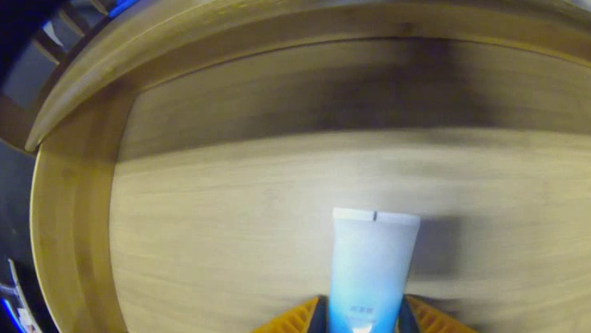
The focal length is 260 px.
Operator: How much is the distance from the surface at (351,157) to the surface at (278,75)? Roughly is fine.
Robot: 93 mm or so.
Operator: How much is the distance from the surface at (436,330) to the surface at (492,315)? Roughly is fine.
Robot: 50 mm or so.
Operator: How much is the distance from the surface at (477,305) to the surface at (207,269)? Roughly is fine.
Robot: 167 mm or so.
Operator: the depth at the surface at (492,315)? Roughly is fine.
Robot: Roughly 87 mm from the viewpoint.
Operator: I'm trying to figure out how much farther back the surface at (278,75) is than the surface at (207,269). Any idea? Roughly is fine.
Robot: My estimate is 28 mm.
